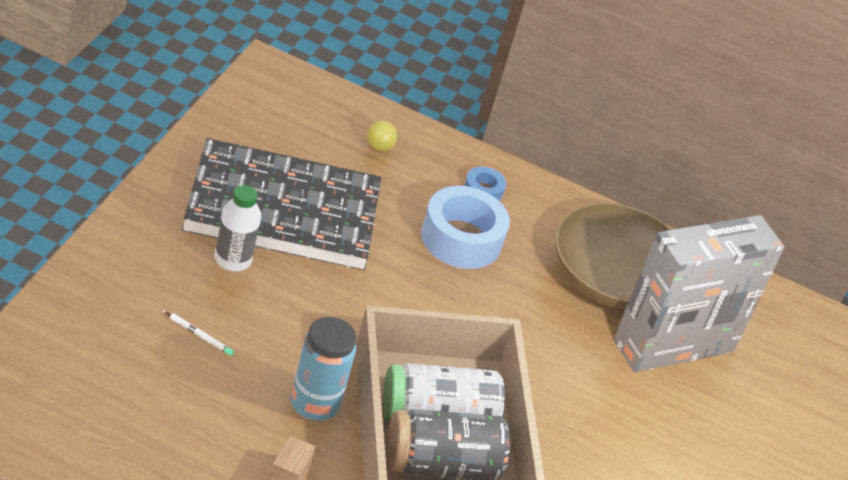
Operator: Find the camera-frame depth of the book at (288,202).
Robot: 250 centimetres.
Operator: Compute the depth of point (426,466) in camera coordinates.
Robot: 218 centimetres.
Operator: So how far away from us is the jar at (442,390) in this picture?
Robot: 224 centimetres.
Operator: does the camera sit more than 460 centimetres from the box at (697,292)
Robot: No.
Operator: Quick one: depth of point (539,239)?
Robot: 258 centimetres.
